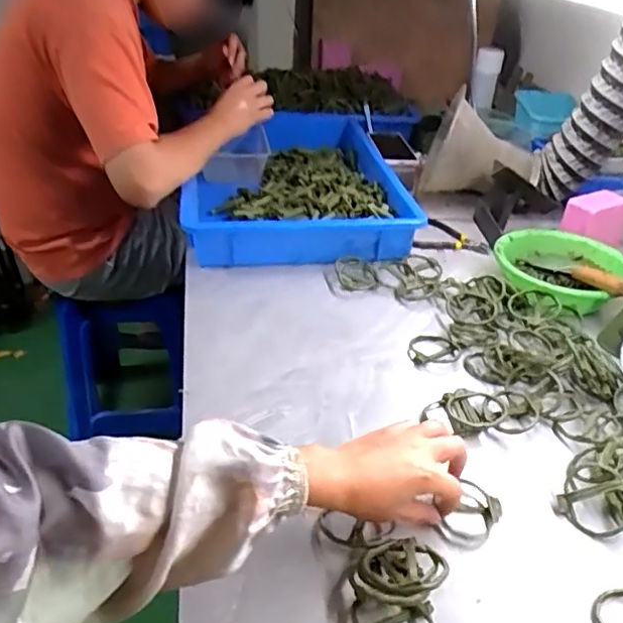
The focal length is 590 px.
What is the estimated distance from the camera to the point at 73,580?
366 millimetres

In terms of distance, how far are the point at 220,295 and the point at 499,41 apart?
4.002 feet

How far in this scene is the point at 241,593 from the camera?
46.2cm

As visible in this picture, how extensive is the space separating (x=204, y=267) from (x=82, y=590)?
60.7 cm

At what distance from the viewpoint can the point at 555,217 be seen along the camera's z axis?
1079 millimetres

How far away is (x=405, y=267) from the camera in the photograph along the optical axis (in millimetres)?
910

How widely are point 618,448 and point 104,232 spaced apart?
3.129ft

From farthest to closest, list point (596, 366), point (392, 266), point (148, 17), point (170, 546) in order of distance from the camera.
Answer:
point (148, 17), point (392, 266), point (596, 366), point (170, 546)

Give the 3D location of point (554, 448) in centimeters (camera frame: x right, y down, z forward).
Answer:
(26.2, 14.7, 61.0)

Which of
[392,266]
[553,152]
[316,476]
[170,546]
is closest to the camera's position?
[170,546]

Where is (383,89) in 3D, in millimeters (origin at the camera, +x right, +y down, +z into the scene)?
(179, -542, 1473)

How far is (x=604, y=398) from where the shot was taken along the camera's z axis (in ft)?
2.223

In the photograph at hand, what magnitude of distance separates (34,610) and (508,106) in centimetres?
173.2

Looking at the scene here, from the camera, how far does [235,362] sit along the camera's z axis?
721 millimetres

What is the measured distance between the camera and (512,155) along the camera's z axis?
1142 millimetres

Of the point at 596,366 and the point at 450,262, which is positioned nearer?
the point at 596,366

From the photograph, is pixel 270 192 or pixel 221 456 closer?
pixel 221 456

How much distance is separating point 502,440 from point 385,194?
547 mm

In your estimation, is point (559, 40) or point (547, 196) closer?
point (547, 196)

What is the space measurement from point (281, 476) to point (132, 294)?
3.099 feet

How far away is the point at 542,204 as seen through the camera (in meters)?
1.068

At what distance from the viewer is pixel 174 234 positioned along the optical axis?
4.049 ft

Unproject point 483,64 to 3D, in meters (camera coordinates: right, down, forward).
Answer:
(0.416, -0.594, 1.439)
